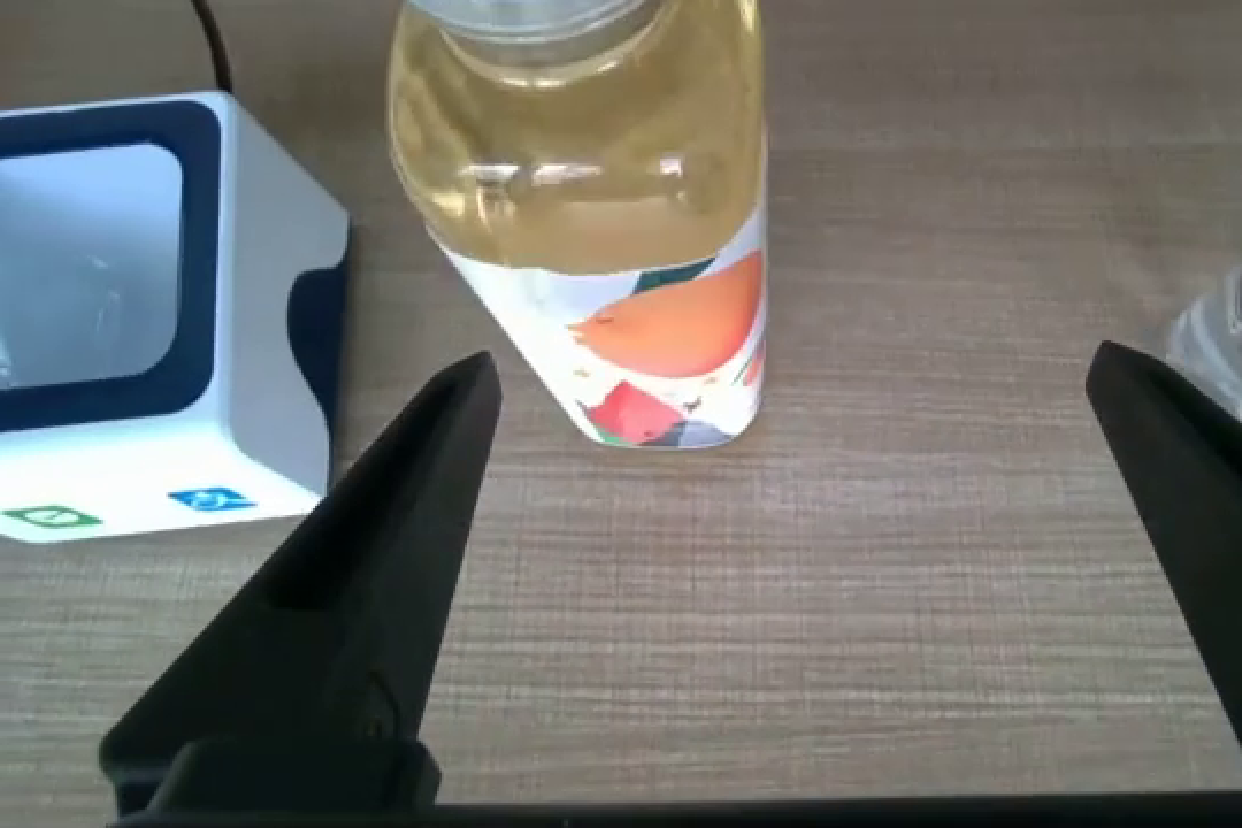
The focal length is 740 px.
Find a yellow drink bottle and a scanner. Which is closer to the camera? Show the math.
Yellow drink bottle: pixel (601, 254), depth ≈ 11.2 cm
Scanner: pixel (136, 415), depth ≈ 17.4 cm
Compare the depths: 11.2 < 17.4
Answer: yellow drink bottle
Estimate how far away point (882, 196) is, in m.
0.26
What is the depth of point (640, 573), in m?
0.21
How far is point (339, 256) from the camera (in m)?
0.24
